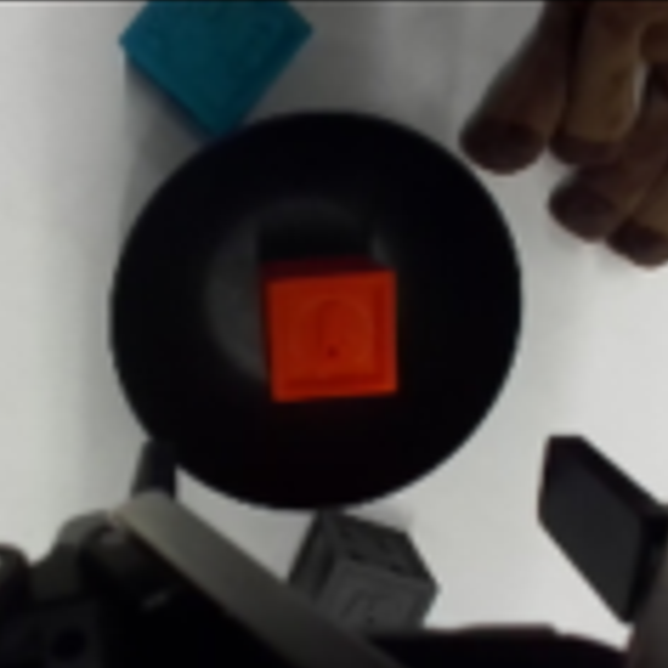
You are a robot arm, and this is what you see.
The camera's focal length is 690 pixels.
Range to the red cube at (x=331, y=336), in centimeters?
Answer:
around 31.0 cm
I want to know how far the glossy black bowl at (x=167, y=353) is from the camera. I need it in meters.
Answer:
around 0.323 m
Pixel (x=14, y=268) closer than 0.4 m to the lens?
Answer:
yes
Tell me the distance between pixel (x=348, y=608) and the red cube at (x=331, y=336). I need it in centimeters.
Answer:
around 14.1 cm
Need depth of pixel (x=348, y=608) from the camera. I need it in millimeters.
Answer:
around 343 mm
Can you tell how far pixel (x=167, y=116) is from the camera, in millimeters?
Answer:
around 322 mm
